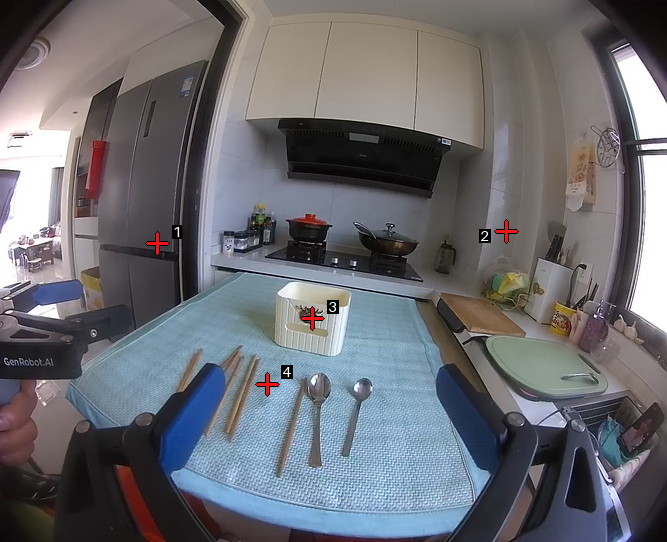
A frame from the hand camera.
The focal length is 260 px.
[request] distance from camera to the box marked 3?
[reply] 556 millimeters.
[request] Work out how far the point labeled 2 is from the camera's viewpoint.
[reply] 988 millimeters.
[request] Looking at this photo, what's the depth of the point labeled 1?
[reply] 1104 millimeters.
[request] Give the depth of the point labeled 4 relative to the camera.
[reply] 446 millimeters.
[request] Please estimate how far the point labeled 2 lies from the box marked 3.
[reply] 1042 millimeters.
